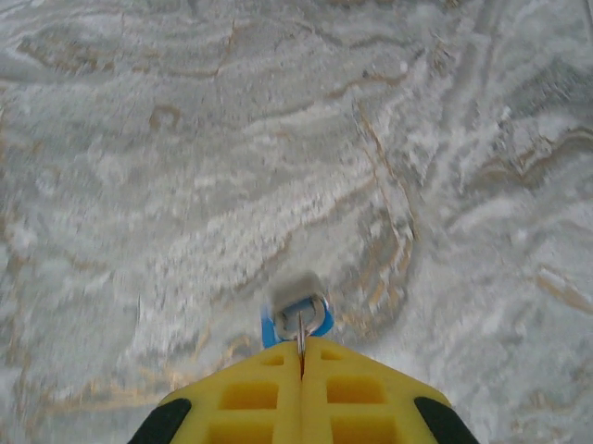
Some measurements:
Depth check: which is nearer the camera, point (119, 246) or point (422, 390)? point (422, 390)
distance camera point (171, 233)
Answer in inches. 7.1
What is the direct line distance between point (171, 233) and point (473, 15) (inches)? 7.7
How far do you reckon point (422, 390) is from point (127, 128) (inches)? 6.6
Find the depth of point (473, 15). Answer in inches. 7.5
